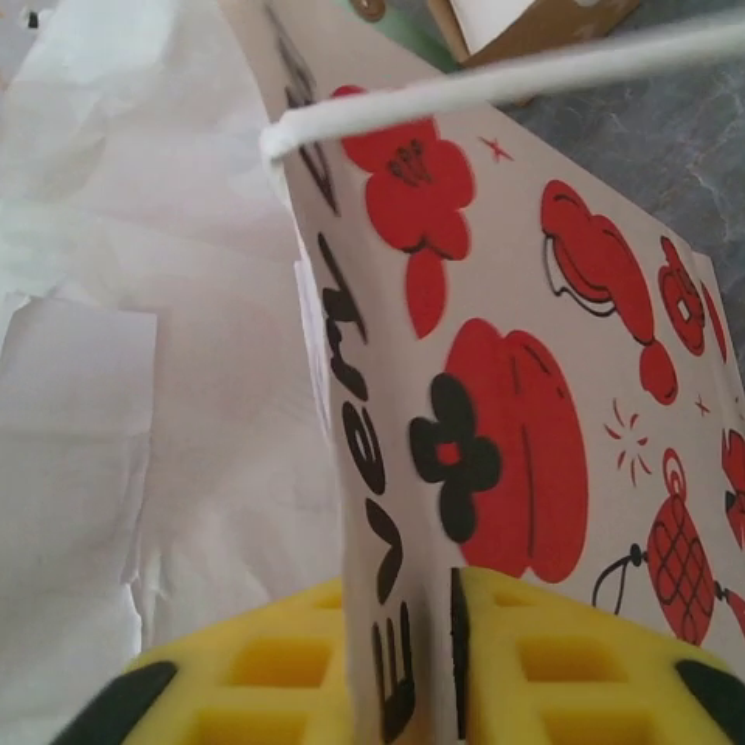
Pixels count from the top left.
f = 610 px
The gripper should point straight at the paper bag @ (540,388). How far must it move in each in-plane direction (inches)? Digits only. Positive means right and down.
1, 0
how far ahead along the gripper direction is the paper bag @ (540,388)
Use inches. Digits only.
2
